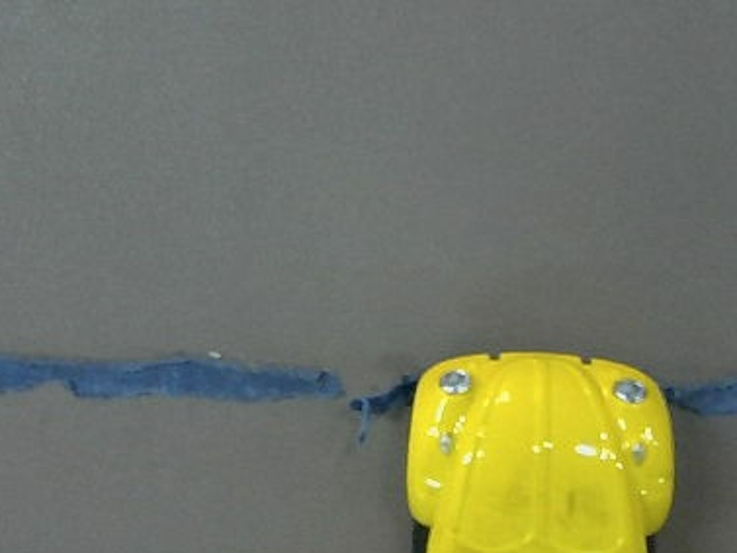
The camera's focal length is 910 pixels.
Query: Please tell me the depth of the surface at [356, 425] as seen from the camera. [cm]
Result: About 18.8 centimetres.
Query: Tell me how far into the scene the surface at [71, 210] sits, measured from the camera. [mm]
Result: Close to 198 millimetres.
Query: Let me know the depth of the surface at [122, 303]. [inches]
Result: It's roughly 7.7 inches from the lens.
